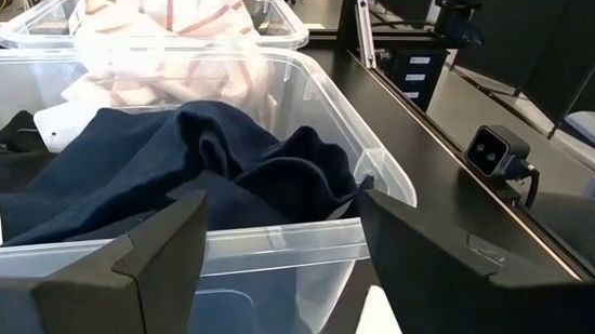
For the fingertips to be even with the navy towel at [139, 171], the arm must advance 5 cm.
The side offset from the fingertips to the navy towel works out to 6 cm left.
